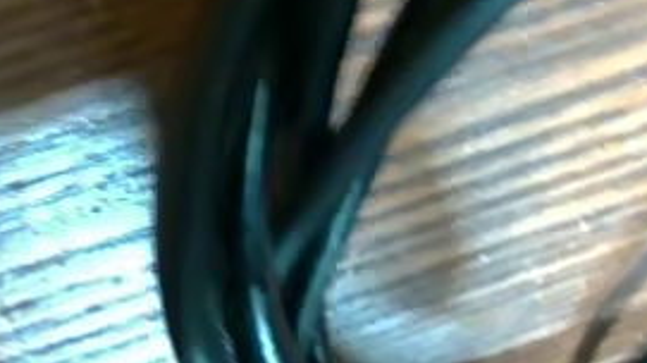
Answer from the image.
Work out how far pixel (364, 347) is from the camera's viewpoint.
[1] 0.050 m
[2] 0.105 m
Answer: 2
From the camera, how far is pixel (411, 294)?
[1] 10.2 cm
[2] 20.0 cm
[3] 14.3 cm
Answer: 1
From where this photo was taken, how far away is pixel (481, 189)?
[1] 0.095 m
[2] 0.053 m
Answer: 1
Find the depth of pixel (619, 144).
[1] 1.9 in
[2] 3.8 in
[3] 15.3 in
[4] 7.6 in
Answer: 2
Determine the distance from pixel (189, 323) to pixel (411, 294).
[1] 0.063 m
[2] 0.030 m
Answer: 2
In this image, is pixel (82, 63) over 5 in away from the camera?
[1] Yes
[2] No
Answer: 2
